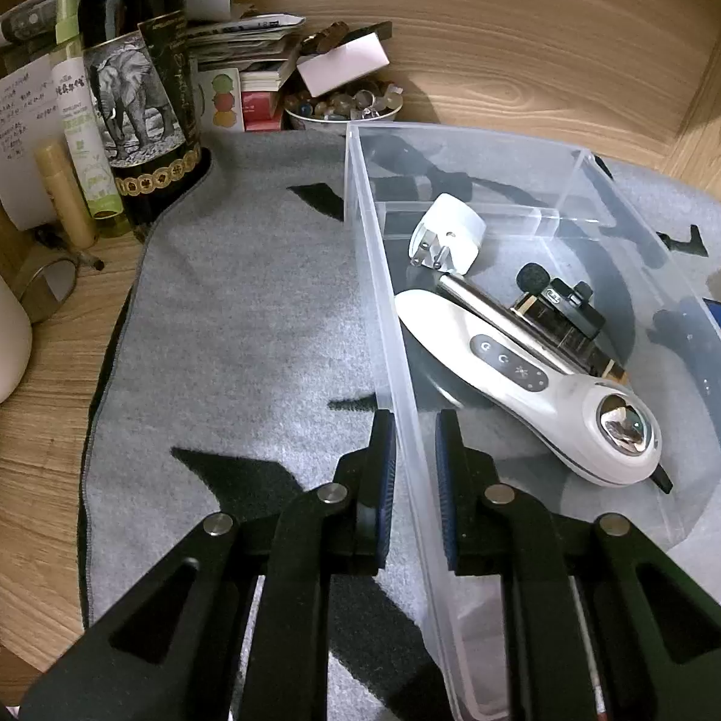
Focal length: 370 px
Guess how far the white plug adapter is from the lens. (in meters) 0.201m
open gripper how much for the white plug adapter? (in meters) 0.037m
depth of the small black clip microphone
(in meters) 0.201m
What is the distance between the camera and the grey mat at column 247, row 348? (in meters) 0.176m
